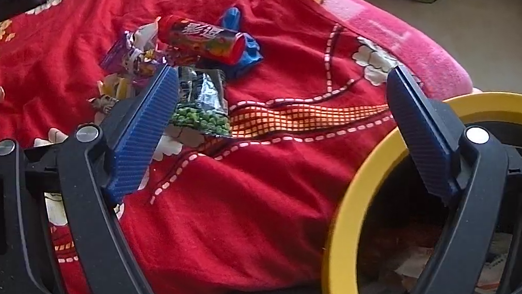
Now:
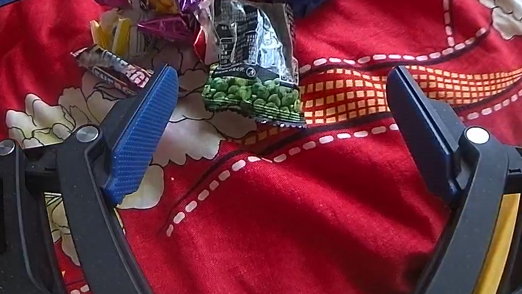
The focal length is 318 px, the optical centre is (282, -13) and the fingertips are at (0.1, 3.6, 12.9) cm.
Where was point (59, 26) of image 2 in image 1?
[73, 83]
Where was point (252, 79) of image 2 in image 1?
[199, 109]
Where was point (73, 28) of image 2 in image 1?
[85, 85]
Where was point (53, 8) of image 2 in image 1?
[66, 71]
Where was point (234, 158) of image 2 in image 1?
[190, 153]
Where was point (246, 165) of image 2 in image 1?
[197, 157]
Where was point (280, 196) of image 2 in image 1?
[217, 174]
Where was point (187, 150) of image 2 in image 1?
[163, 150]
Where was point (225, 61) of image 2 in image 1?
[184, 101]
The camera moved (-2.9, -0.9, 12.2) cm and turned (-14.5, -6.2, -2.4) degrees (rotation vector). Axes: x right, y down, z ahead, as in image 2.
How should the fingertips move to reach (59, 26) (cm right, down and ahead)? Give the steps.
Same point in image 1: (73, 83)
Lens distortion: too large to triangulate
Depth by eye ≈ 19.3 cm
Right of the camera ≈ -16.6 cm
Down from the camera ≈ 2.9 cm
From the fingertips = (right, down, depth) - fingertips = (-16.6, 2.9, 19.3) - (0.1, 3.6, 12.9) = (-16.7, -0.7, 6.4) cm
Between the fingers? no
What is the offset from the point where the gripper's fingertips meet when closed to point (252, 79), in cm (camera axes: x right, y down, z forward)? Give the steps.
Same point in image 1: (199, 109)
Lens distortion: too large to triangulate
Depth by eye ≈ 14.0 cm
Right of the camera ≈ -1.3 cm
Down from the camera ≈ 4.2 cm
From the fingertips = (right, down, depth) - fingertips = (-1.3, 4.2, 14.0) - (0.1, 3.6, 12.9) = (-1.4, 0.6, 1.1) cm
Between the fingers? maybe
